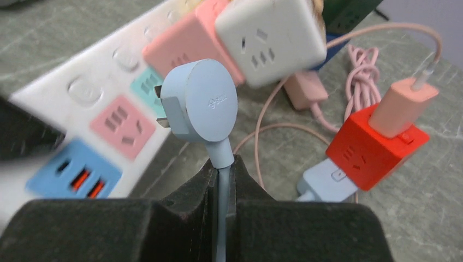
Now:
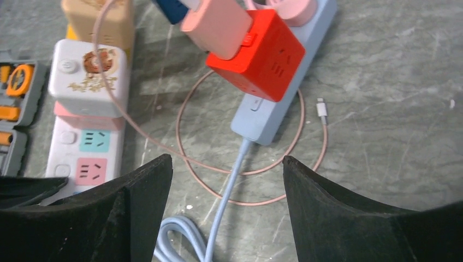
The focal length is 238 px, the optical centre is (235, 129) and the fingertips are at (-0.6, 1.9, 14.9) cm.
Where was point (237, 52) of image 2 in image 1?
[392, 138]
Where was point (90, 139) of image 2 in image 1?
[149, 85]
